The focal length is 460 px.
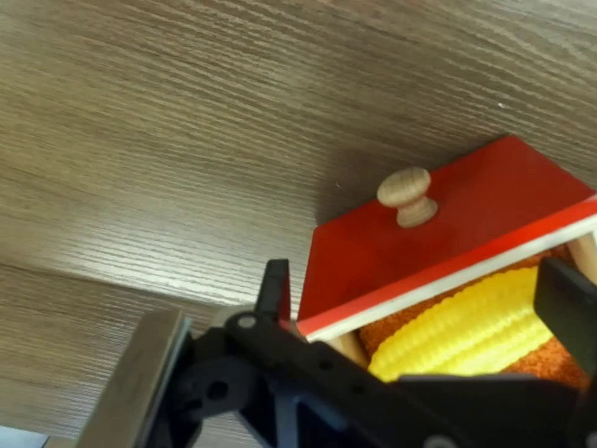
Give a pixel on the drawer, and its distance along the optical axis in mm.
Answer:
[456, 224], 174 mm

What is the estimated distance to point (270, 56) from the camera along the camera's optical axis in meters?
0.220

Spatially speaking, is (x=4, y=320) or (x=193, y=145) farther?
(x=4, y=320)

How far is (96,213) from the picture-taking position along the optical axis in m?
0.270

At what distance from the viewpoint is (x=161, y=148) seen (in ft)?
0.812

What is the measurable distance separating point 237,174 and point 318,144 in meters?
0.047

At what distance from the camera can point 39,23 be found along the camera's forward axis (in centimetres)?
22.4

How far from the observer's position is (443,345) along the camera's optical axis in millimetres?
180

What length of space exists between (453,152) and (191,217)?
14.9cm

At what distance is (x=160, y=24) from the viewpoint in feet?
0.715

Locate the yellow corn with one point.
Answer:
(468, 324)

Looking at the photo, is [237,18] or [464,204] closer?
[464,204]

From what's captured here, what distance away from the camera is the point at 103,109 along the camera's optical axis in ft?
0.789

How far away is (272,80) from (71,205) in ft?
0.449

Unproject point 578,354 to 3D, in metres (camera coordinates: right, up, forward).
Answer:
(0.082, -0.038, 0.128)

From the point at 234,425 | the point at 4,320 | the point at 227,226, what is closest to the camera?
the point at 227,226

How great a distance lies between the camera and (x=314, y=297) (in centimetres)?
18.5

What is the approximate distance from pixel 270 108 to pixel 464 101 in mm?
96

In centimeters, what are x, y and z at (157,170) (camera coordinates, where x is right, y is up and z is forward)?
(-7.5, 2.9, 25.4)
